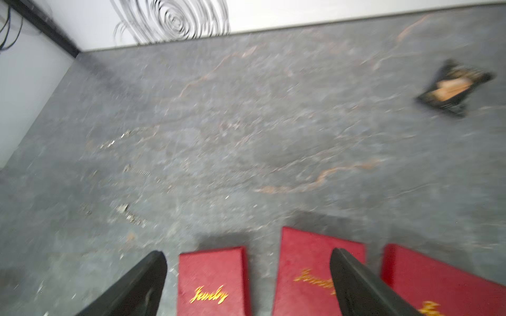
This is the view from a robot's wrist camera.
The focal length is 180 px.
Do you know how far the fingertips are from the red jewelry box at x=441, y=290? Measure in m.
approx. 0.19 m
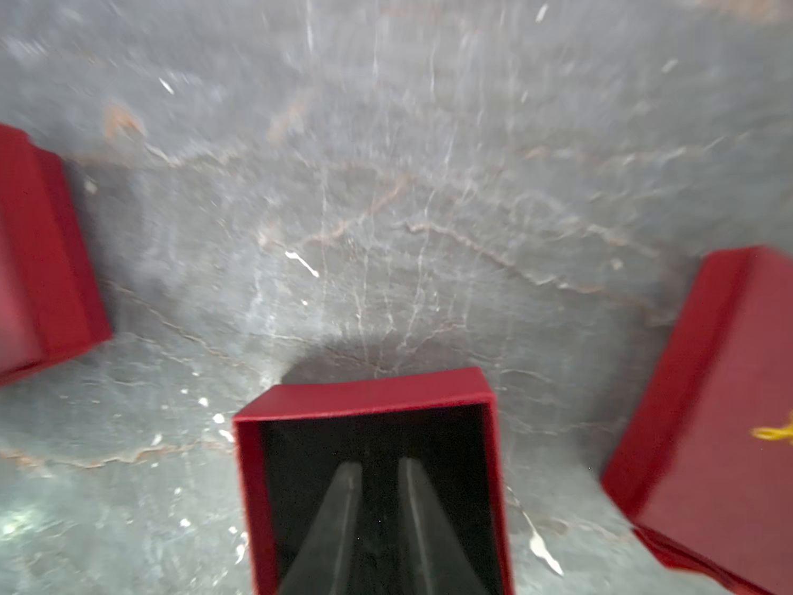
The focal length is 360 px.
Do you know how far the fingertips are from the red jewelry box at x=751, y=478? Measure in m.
approx. 0.11 m
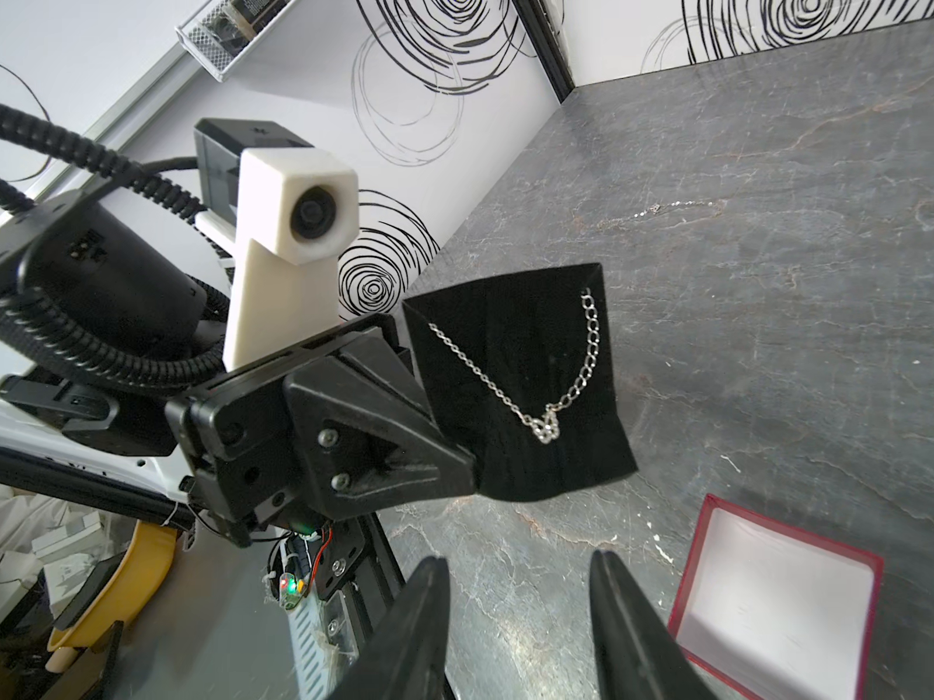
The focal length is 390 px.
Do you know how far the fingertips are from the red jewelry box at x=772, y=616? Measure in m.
approx. 0.21 m
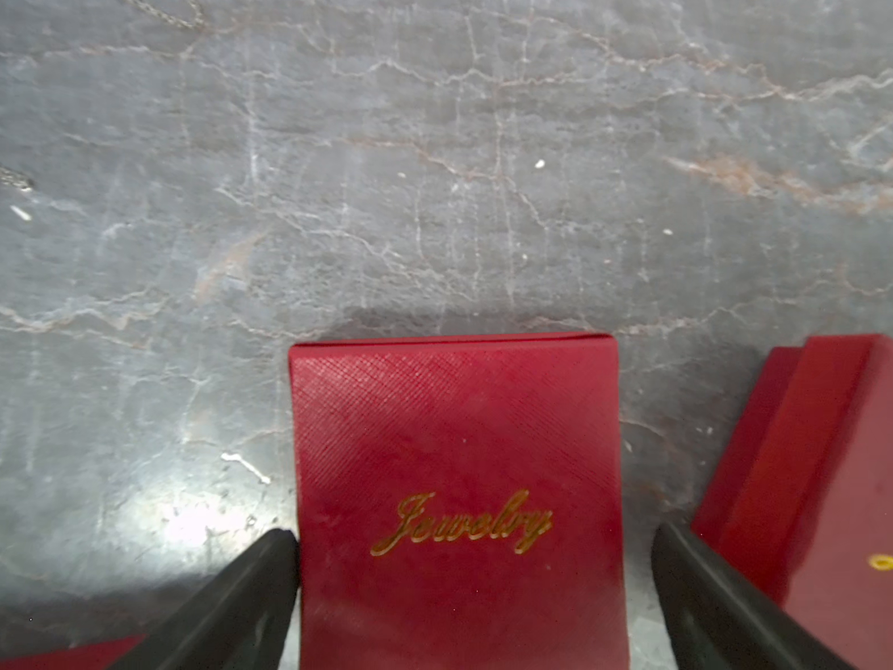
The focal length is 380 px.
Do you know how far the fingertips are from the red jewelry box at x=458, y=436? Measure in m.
approx. 0.03 m
